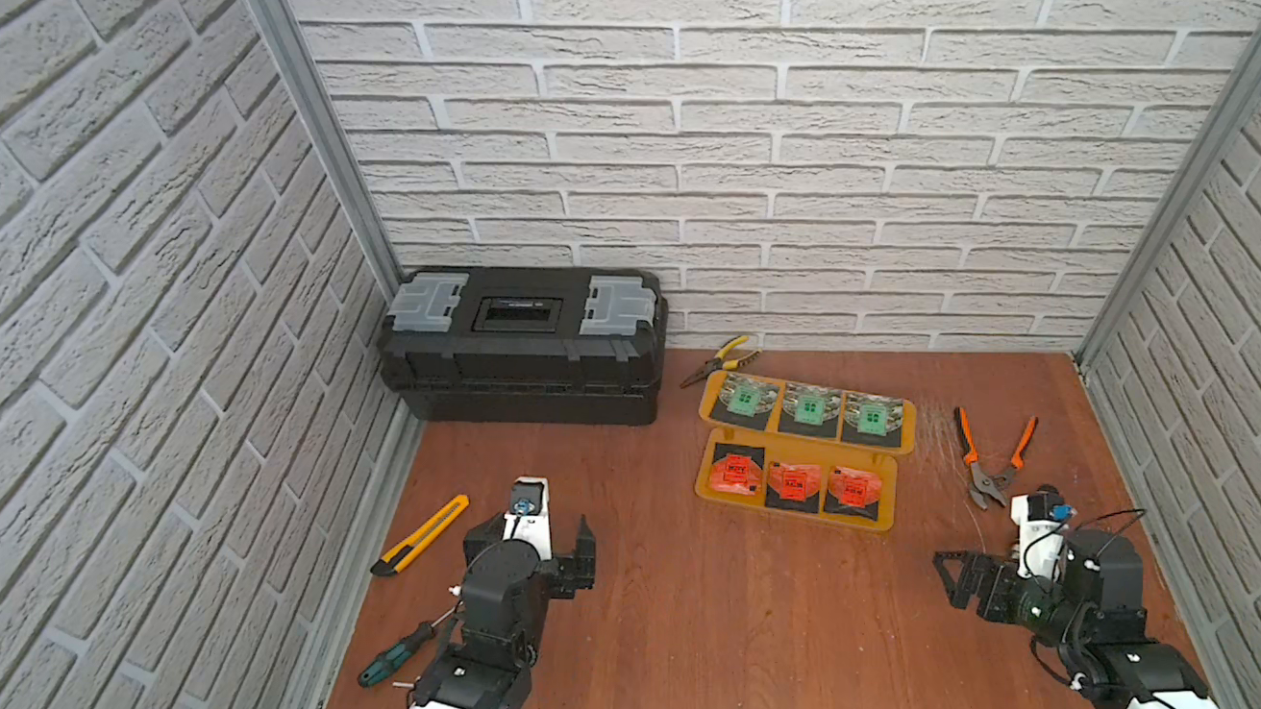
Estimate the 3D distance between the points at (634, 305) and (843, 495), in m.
0.422
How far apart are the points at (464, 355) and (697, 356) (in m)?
0.399
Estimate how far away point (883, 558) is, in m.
0.985
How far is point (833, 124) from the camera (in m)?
0.949
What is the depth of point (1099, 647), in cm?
61.2
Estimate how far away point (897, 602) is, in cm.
94.3
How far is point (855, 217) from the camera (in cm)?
106.6
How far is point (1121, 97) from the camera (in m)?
0.921
